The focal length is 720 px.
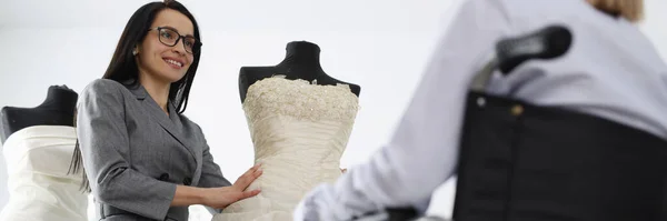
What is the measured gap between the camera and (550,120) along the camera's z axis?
82cm

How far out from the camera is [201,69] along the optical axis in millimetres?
6145

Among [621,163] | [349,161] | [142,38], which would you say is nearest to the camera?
[621,163]

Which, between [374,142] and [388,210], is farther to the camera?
[374,142]

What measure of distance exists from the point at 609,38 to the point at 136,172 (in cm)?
130

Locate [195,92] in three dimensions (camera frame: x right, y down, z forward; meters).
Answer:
(-1.15, -0.15, 6.03)

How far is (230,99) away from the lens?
19.8 feet

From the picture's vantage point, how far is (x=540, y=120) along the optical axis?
83cm

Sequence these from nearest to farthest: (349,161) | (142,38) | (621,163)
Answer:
(621,163), (142,38), (349,161)

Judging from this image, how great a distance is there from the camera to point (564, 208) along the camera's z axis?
2.73 ft

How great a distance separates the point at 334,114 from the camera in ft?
7.60

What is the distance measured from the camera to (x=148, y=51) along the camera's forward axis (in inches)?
84.4

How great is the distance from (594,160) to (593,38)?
0.53 feet

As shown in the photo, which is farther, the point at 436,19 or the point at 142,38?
the point at 436,19

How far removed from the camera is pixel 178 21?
2217 millimetres

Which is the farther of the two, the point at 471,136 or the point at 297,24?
the point at 297,24

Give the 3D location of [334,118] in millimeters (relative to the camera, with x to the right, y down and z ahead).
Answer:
(2, 25, 2316)

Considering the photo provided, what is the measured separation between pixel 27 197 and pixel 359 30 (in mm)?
3689

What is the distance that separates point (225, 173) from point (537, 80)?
16.4 ft

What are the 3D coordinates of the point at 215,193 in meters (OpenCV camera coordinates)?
(-0.33, 0.23, 2.00)

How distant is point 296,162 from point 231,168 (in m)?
3.68

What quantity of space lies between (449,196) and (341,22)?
1.74 meters

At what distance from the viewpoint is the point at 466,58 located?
0.86m
